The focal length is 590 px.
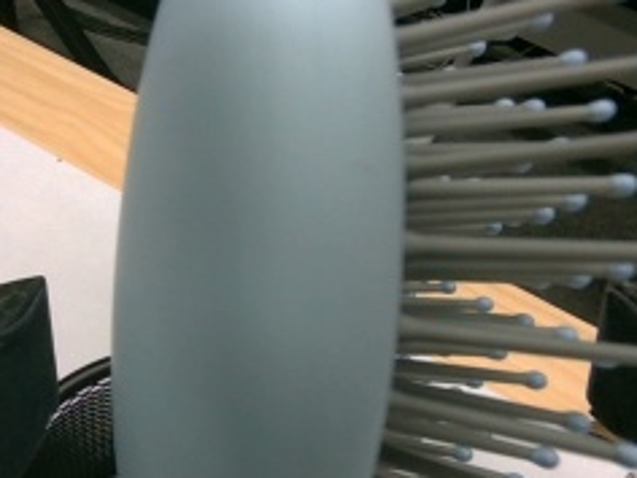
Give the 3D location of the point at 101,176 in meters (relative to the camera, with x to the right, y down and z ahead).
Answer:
(-0.133, -0.038, 0.350)

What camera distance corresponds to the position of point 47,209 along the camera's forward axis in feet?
0.979

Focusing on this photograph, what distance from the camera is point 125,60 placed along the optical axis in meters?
1.448

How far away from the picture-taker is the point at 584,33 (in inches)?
54.97

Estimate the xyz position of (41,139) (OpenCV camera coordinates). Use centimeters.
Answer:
(-17.4, -6.3, 35.7)

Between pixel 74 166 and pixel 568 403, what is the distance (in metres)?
0.316

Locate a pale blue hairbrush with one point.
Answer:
[265,276]

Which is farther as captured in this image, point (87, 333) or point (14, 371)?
point (87, 333)

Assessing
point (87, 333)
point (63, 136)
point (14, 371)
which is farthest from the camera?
point (63, 136)

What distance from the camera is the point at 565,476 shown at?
27.3cm

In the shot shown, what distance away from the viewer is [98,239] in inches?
11.60

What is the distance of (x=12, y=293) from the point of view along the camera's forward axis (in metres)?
0.076

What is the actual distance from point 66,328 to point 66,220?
0.218 ft

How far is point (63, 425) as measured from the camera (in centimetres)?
14.5

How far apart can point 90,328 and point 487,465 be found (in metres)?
0.192

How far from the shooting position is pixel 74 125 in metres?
0.373

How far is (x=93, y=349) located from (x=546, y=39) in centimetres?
143.7
